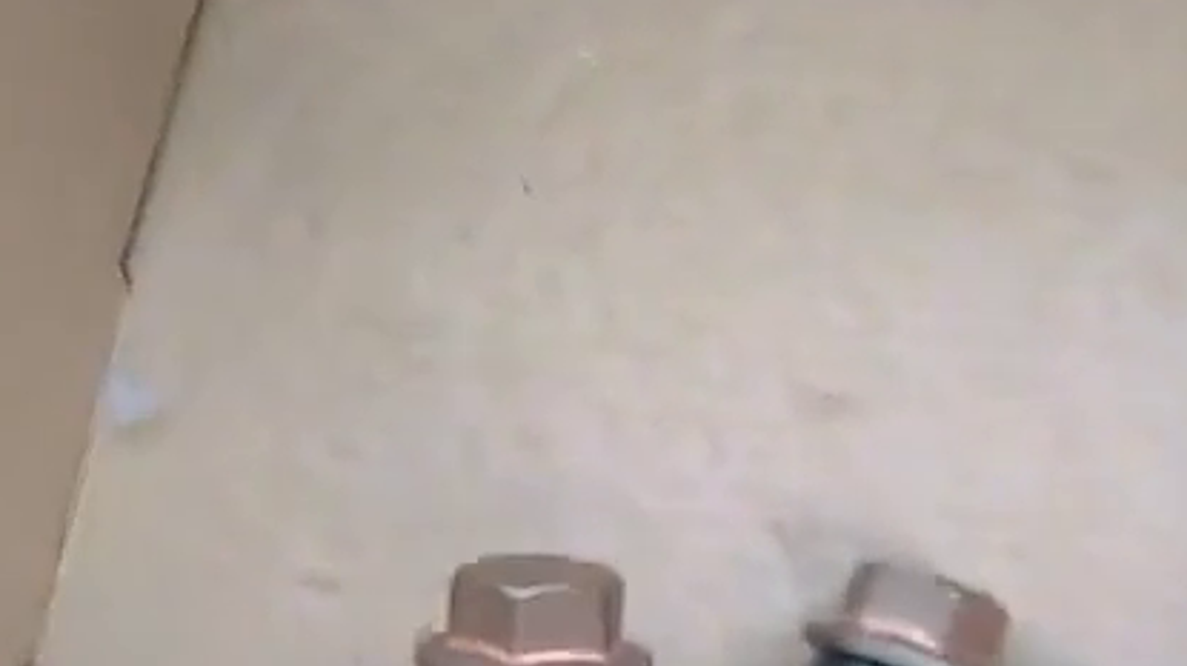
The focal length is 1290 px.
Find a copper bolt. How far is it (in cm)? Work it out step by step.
Pixel: (905, 618)
Edges: (843, 600), (1001, 649)
Size in the image = √((1001 − 843)² + (649 − 600)²) = 165 px
True size ≈ 1.7 cm
Depth = focal length × true size ÷ size in the image = 1290 × 1.7 ÷ 165 = 13.3 cm
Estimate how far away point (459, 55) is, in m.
0.179
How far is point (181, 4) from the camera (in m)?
0.192
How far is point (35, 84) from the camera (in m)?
0.171
